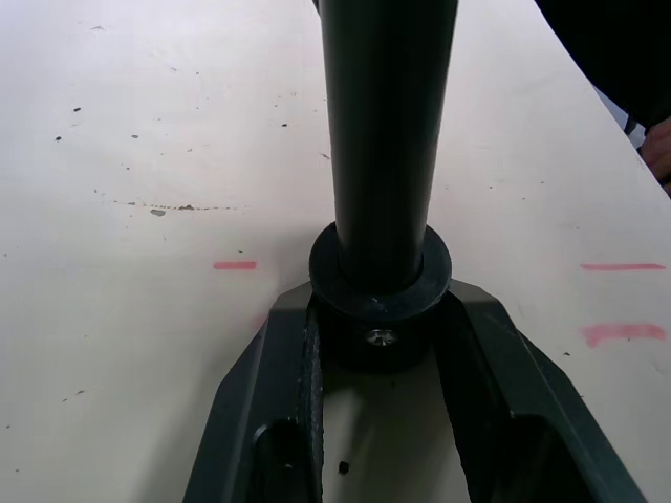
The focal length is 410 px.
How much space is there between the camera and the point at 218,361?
0.094 metres

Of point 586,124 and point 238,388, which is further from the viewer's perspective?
point 586,124

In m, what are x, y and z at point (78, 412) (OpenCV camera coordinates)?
(-0.054, 0.034, 0.087)

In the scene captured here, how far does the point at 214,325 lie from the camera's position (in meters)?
0.100

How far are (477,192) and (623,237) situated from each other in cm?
4.3

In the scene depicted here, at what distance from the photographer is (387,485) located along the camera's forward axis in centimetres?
8.0

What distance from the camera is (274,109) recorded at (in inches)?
5.84

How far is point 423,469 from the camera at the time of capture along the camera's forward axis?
8.1 centimetres

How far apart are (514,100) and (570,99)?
24 millimetres

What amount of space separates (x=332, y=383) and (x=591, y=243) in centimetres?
8.4

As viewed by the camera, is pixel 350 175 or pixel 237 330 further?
pixel 237 330

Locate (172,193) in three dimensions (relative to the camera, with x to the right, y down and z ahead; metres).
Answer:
(-0.049, -0.017, 0.125)

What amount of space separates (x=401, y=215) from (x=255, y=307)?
2.00 inches

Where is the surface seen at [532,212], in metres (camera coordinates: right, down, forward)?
(0.059, -0.011, 0.123)

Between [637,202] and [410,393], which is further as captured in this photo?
[637,202]

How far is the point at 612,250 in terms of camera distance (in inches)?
4.53

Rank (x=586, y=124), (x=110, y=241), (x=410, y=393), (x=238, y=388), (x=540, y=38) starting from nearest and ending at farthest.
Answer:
(x=238, y=388) → (x=410, y=393) → (x=110, y=241) → (x=586, y=124) → (x=540, y=38)

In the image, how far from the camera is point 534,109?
0.155m

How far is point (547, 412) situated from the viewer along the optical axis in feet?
0.193

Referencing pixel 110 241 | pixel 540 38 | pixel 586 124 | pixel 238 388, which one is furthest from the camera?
pixel 540 38

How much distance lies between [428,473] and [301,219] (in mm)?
71

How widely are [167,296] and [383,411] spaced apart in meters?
0.060

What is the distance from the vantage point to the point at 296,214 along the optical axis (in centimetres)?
12.0
